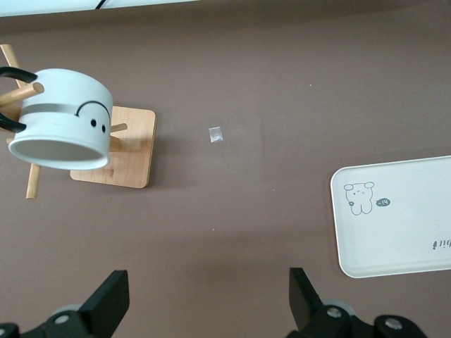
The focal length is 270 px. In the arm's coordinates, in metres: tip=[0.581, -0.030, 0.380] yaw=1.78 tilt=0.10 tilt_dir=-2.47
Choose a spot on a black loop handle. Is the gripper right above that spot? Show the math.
Black loop handle: pixel (19, 74)
Spot straight below the gripper: (232, 203)
Error right in the picture ≈ -0.179 m
Error up in the picture ≈ 0.154 m
Picture right, in the arm's axes = (cos(yaw), sin(yaw)) = (cos(1.78), sin(1.78)) = (-0.208, 0.978)
Picture up, in the arm's axes = (-sin(yaw), cos(yaw)) = (-0.978, -0.208)
Move = error right × picture right + error up × picture up = -0.179 × (-0.208, 0.978) + 0.154 × (-0.978, -0.208) = (-0.113, -0.207) m
Target = tip + move = (0.581, -0.030) + (-0.113, -0.207) = (0.468, -0.237) m
Length of the move = √((-0.113)² + (-0.207)²) = 0.236 m
Lined up (within 0.02 m)? 0.236 ≥ 0.02, so no
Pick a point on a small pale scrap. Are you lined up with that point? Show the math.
Small pale scrap: pixel (215, 132)
Spot straight below the gripper: (232, 203)
Error right in the picture ≈ -0.032 m
Error up in the picture ≈ 0.146 m
Picture right, in the arm's axes = (cos(yaw), sin(yaw)) = (cos(1.78), sin(1.78)) = (-0.208, 0.978)
Picture up, in the arm's axes = (-sin(yaw), cos(yaw)) = (-0.978, -0.208)
Move = error right × picture right + error up × picture up = -0.032 × (-0.208, 0.978) + 0.146 × (-0.978, -0.208) = (-0.136, -0.062) m
Target = tip + move = (0.581, -0.030) + (-0.136, -0.062) = (0.445, -0.092) m
Length of the move = √((-0.136)² + (-0.062)²) = 0.149 m
Lined up (within 0.02 m)? 0.149 ≥ 0.02, so no
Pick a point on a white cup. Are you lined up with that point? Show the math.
White cup: pixel (63, 128)
Spot straight below the gripper: (232, 203)
Error right in the picture ≈ -0.149 m
Error up in the picture ≈ 0.106 m
Picture right, in the arm's axes = (cos(yaw), sin(yaw)) = (cos(1.78), sin(1.78)) = (-0.208, 0.978)
Picture up, in the arm's axes = (-sin(yaw), cos(yaw)) = (-0.978, -0.208)
Move = error right × picture right + error up × picture up = -0.149 × (-0.208, 0.978) + 0.106 × (-0.978, -0.208) = (-0.073, -0.168) m
Target = tip + move = (0.581, -0.030) + (-0.073, -0.168) = (0.508, -0.198) m
Length of the move = √((-0.073)² + (-0.168)²) = 0.183 m
Lined up (within 0.02 m)? 0.183 ≥ 0.02, so no
